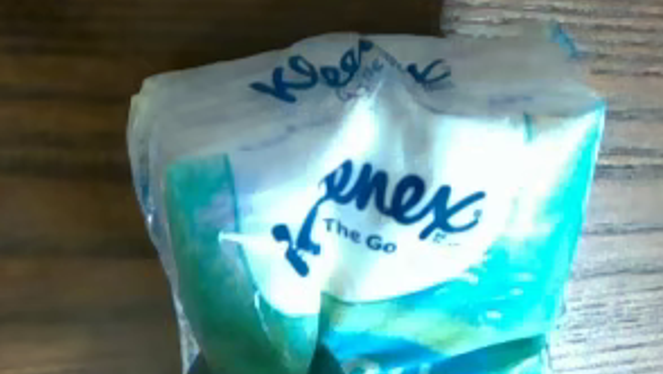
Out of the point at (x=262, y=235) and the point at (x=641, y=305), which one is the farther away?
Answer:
The point at (x=641, y=305) sits farther back.
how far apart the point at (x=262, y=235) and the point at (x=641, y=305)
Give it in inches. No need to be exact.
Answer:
Straight line: 4 in.
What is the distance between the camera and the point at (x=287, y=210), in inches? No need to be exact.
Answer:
The point at (x=287, y=210) sits about 3 in away.
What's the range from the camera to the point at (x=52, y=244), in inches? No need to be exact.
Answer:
Its depth is about 4 in.
